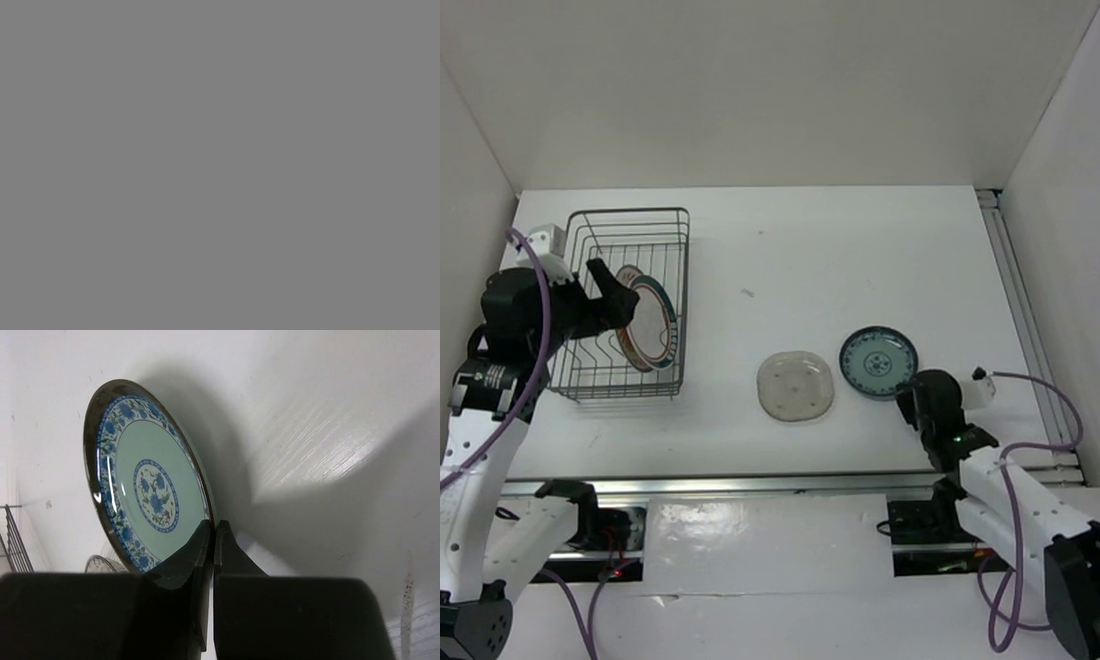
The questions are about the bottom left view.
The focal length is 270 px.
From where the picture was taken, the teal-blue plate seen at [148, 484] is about 7.5 inches away.
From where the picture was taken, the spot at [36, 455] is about 15.4 inches away.
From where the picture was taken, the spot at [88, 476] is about 8.8 inches away.
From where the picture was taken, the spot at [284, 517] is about 5.1 inches away.
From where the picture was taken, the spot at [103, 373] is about 8.5 inches away.
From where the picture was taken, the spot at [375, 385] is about 3.7 inches away.
